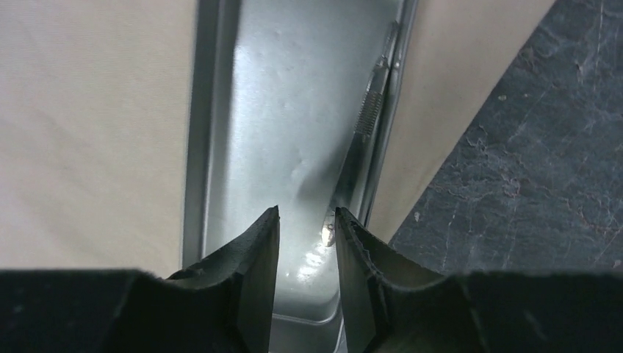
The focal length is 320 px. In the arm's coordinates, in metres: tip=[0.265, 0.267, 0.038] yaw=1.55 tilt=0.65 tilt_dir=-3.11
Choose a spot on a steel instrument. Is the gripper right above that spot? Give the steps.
Steel instrument: pixel (373, 99)
Going straight down, the gripper lands at: (308, 196)
Gap right in the image ≈ 0.032 m
Gap up in the image ≈ 0.052 m
Image right, in the arm's axes = (cos(yaw), sin(yaw)) = (cos(1.55), sin(1.55)) = (0.021, 1.000)
Image up, in the arm's axes = (-sin(yaw), cos(yaw)) = (-1.000, 0.021)
Move = gap right * image right + gap up * image up = 0.032 * (0.021, 1.000) + 0.052 * (-1.000, 0.021) = (-0.051, 0.033) m
Goal = tip + move = (0.265, 0.267) + (-0.051, 0.033) = (0.214, 0.300) m
Length of the move = sqrt((-0.051)^2 + 0.033^2) = 0.061 m
Lined up (within 0.02 m)? 0.061 >= 0.02, so no
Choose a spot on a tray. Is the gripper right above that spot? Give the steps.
Tray: pixel (257, 110)
Going straight down, the gripper lands at: (308, 196)
Gap right in the image ≈ -0.027 m
Gap up in the image ≈ 0.046 m
Image right, in the arm's axes = (cos(yaw), sin(yaw)) = (cos(1.55), sin(1.55)) = (0.021, 1.000)
Image up, in the arm's axes = (-sin(yaw), cos(yaw)) = (-1.000, 0.021)
Move = gap right * image right + gap up * image up = -0.027 * (0.021, 1.000) + 0.046 * (-1.000, 0.021) = (-0.047, -0.026) m
Goal = tip + move = (0.265, 0.267) + (-0.047, -0.026) = (0.218, 0.241) m
Length of the move = sqrt((-0.047)^2 + (-0.026)^2) = 0.054 m
Lined up (within 0.02 m)? 0.054 >= 0.02, so no
